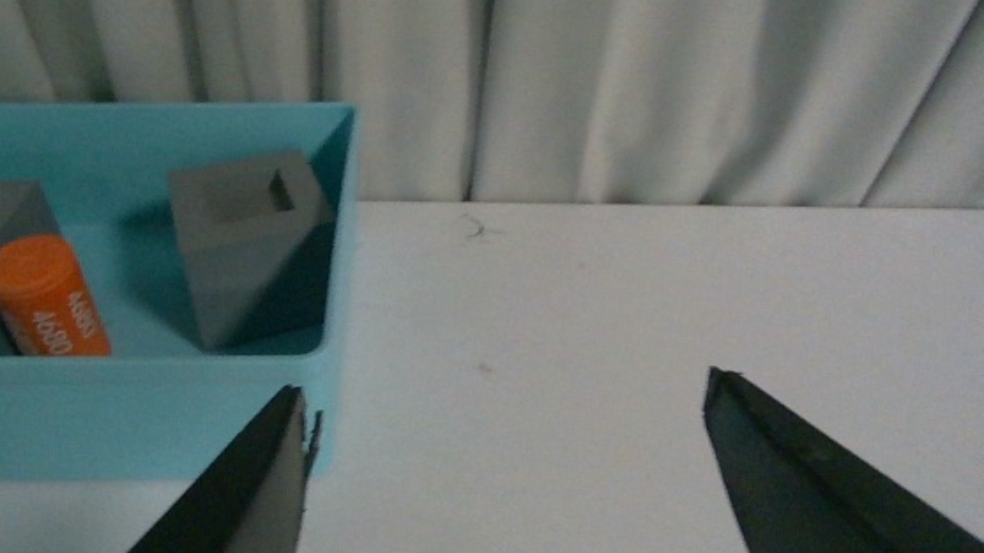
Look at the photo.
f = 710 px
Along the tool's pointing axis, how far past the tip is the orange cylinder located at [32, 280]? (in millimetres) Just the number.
233
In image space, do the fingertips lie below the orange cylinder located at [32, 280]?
yes
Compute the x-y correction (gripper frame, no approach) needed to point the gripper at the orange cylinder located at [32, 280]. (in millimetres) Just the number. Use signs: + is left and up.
214, -136
